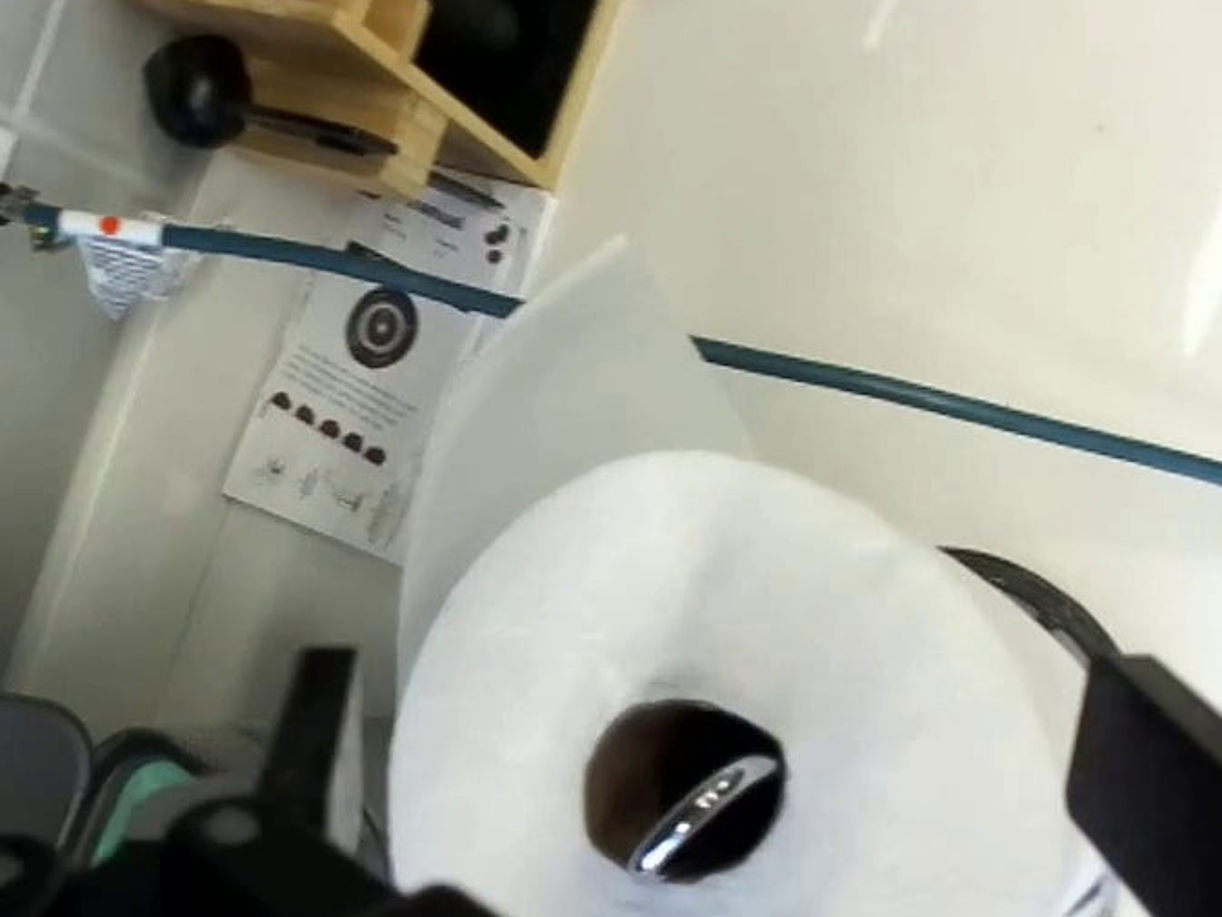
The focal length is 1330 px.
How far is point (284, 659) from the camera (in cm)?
73.1
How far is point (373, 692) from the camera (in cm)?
70.2
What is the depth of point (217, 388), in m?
0.713
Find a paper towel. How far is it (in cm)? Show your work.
Pixel: (697, 581)
Opposite edges: (445, 601), (1054, 909)
Size in pixels = sqrt((1054 - 445)^2 + (909 - 601)^2) = 682 px
Real size: about 14.2 cm
Distance from the camera = focal length * real size / size in pixels = 1330 * 14.2 / 682 = 27.7 cm
